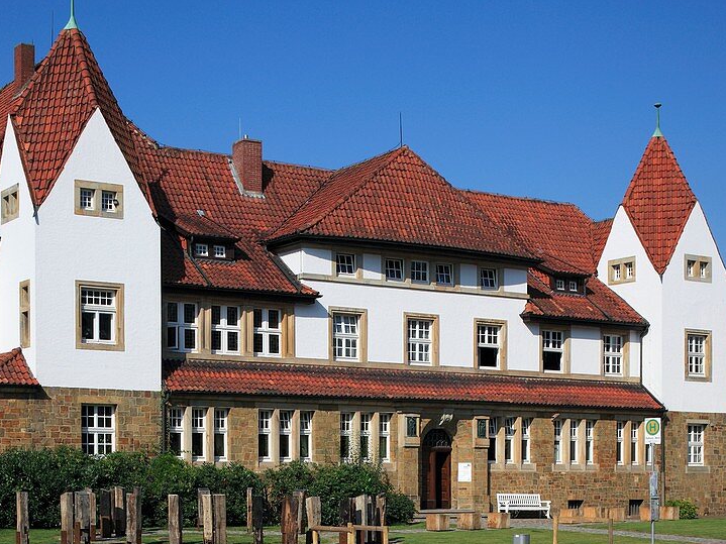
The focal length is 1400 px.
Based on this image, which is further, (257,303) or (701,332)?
(701,332)

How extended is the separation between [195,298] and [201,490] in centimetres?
1135

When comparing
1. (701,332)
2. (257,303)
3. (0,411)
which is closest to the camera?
(0,411)

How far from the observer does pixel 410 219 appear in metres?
48.7

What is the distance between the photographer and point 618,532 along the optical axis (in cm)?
4097

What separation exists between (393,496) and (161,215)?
453 inches

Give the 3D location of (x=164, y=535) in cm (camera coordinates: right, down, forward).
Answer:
(-511, 678, 3560)

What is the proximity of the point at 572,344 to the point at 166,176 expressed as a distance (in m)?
16.5

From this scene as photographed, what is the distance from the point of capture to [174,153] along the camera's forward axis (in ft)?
161

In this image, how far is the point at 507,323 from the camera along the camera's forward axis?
51033 mm

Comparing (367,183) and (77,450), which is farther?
(367,183)

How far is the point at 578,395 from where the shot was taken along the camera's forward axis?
51.6 m

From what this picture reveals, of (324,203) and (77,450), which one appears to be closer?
(77,450)

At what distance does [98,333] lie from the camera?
4025 cm

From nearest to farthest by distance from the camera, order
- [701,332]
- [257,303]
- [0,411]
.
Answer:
[0,411]
[257,303]
[701,332]

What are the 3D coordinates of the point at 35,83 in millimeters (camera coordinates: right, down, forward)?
(-10101, -5838, 42832)

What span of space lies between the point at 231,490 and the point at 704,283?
24782 millimetres

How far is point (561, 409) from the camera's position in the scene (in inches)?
1996

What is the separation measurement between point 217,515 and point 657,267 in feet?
92.1

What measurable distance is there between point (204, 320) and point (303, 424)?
472cm

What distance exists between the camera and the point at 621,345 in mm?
54736

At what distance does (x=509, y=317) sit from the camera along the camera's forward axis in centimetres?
5114

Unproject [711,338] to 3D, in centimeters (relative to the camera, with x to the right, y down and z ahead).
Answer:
(1374, 264, 5591)
